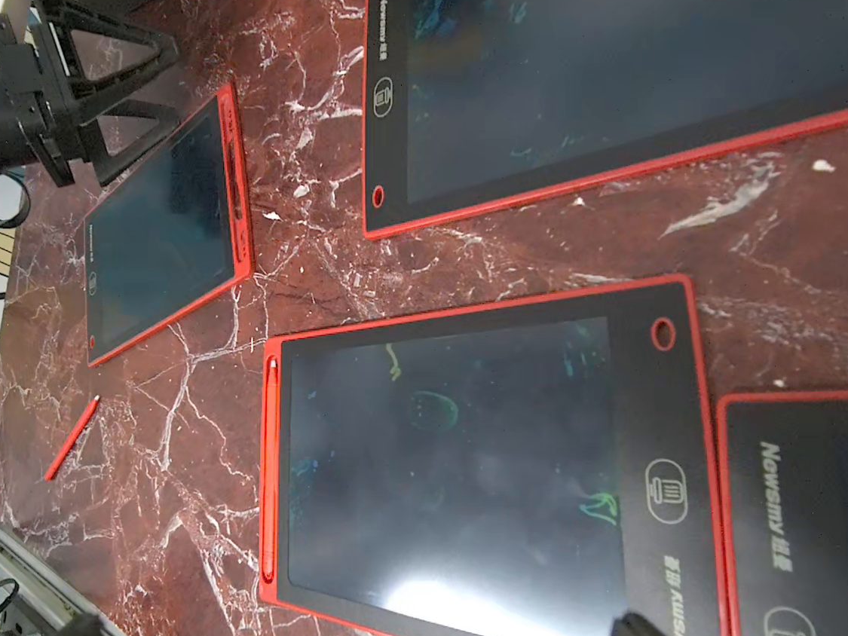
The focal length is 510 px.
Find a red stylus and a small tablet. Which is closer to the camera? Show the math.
Red stylus: pixel (90, 408), depth: about 45.1 cm
Small tablet: pixel (488, 484), depth: about 22.0 cm
Comparison: 22.0 < 45.1
Closer: small tablet
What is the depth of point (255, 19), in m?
0.364
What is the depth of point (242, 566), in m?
0.313
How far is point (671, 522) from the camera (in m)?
0.178
